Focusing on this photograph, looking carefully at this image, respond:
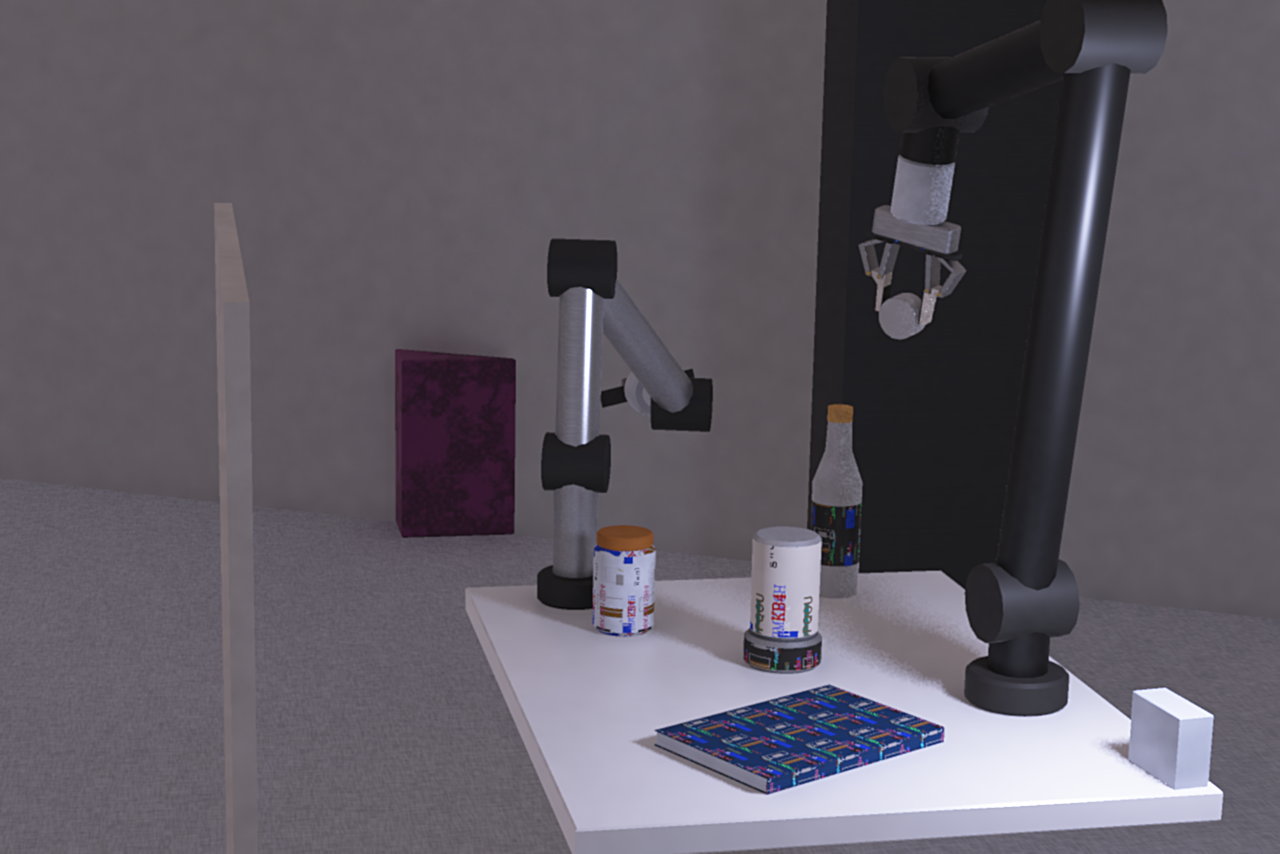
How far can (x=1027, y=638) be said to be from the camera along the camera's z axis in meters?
2.169

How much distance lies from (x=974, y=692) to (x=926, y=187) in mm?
553

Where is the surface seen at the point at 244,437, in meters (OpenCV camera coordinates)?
(-0.319, 0.008, 1.713)

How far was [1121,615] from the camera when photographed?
4.699 m

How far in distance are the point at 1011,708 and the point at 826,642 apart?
295 mm

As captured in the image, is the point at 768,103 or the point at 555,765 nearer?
the point at 555,765

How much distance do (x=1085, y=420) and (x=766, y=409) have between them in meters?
0.742

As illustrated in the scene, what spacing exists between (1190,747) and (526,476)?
3.375 meters

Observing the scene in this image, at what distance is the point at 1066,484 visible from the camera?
2130mm

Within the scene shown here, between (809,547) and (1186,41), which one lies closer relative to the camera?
(809,547)

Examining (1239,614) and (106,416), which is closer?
(1239,614)

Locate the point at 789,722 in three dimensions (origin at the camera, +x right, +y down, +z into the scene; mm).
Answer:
(147, 290, 2087)

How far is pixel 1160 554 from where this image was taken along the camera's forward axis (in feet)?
15.608

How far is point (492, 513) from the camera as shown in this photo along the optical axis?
526.2 centimetres

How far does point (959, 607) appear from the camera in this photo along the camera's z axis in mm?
2551

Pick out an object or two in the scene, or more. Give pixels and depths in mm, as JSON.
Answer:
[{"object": "bottle", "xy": [838, 508], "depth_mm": 2555}, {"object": "book", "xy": [798, 738], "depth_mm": 2043}]

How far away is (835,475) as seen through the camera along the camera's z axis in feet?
8.373

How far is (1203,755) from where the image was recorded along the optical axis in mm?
1974
